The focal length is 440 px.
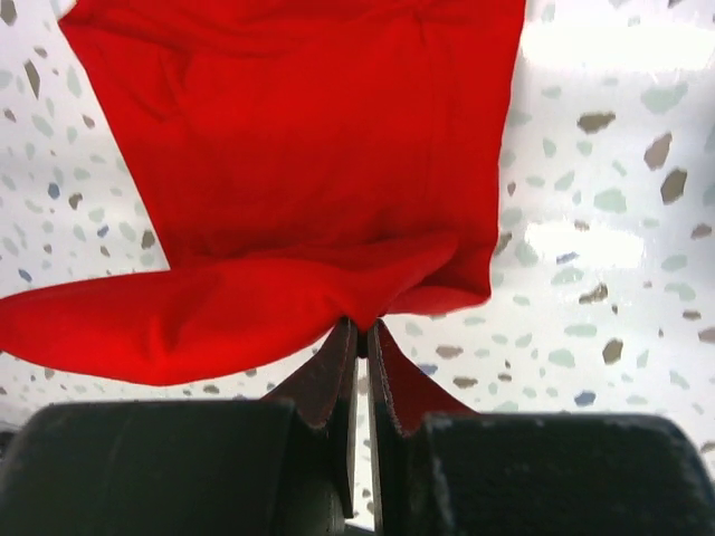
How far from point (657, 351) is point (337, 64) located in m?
0.29

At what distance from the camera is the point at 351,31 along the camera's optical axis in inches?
10.26

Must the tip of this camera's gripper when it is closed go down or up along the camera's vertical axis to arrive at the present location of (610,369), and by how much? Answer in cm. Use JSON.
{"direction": "down", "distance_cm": 5.0}

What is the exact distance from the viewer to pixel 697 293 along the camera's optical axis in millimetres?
278

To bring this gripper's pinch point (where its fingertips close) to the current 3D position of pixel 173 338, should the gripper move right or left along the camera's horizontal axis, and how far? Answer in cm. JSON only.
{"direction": "left", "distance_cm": 7.5}

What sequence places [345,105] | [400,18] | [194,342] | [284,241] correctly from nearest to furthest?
1. [194,342]
2. [400,18]
3. [345,105]
4. [284,241]

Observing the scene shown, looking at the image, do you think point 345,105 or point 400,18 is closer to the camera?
point 400,18

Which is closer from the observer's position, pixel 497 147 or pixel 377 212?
pixel 497 147

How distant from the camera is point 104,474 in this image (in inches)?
1.21

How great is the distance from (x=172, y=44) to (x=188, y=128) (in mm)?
55

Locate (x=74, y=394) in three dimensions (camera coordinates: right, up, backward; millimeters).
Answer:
(-334, -137, -497)

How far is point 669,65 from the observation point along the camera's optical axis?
23.3cm

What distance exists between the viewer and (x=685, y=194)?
25.7 cm

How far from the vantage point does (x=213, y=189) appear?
0.33 m

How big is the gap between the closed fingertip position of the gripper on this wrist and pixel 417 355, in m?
0.21

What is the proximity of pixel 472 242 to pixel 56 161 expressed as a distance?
347 millimetres

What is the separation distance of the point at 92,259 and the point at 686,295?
47.6 centimetres

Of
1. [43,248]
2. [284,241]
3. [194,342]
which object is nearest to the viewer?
[194,342]

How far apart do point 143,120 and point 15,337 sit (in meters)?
0.19

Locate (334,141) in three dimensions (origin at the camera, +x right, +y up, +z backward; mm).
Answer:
(-21, 89, -291)

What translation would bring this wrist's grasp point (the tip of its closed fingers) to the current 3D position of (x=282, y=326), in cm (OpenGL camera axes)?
(-2.9, -0.1, -1.0)

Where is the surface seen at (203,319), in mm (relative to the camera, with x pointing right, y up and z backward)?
(-65, -18, -174)

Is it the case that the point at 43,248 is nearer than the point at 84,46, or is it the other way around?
the point at 84,46

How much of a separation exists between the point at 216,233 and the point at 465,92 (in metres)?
0.21

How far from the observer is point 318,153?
0.30 metres

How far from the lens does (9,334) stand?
211 millimetres

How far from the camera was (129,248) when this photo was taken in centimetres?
38.4
